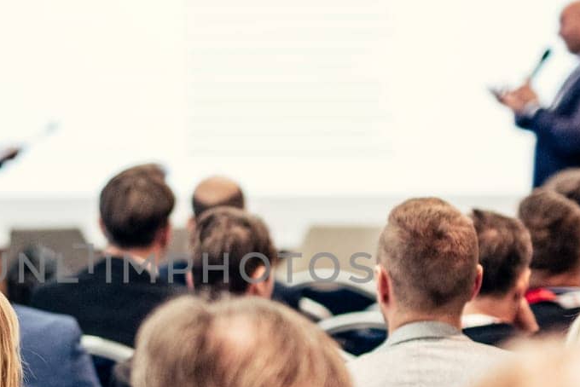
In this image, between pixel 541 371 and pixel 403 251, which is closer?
pixel 541 371

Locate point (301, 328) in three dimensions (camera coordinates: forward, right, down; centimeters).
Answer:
(135, 1, 13)

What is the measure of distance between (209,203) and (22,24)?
2.93m

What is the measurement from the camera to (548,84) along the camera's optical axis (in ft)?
21.7

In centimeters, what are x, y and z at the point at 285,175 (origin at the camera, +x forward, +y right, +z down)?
(692, -2, -9)

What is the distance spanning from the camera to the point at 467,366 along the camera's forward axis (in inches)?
95.0

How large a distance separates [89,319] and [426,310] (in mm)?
1265

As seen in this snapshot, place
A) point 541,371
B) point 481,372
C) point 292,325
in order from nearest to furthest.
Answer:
point 541,371 → point 292,325 → point 481,372

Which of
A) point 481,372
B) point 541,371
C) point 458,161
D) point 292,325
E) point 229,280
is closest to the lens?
point 541,371

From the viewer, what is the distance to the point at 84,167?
23.1ft

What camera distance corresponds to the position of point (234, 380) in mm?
1284

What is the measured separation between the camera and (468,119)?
6.88 metres

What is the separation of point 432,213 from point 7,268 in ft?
11.0

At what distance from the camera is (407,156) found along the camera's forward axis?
6889mm

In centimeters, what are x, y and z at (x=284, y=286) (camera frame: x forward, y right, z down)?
(399, -2, 27)

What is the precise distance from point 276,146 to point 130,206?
122 inches

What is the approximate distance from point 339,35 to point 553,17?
1.01 meters

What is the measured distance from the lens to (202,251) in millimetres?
3368

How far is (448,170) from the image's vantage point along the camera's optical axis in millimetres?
6886

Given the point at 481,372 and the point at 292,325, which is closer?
the point at 292,325

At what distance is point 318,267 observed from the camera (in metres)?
6.32

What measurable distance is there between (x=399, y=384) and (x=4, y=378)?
0.74 metres

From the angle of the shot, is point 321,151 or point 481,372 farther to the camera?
point 321,151
